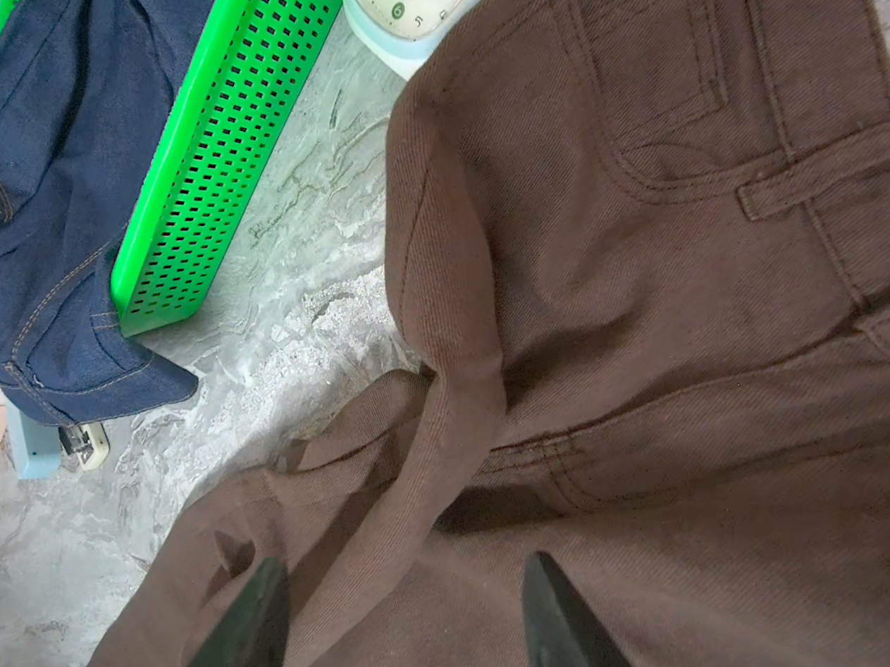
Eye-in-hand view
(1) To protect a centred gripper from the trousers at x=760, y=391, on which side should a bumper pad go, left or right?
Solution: right
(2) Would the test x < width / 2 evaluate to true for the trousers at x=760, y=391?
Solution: no
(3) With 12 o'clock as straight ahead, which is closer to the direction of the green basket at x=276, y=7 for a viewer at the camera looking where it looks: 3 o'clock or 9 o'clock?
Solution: 9 o'clock
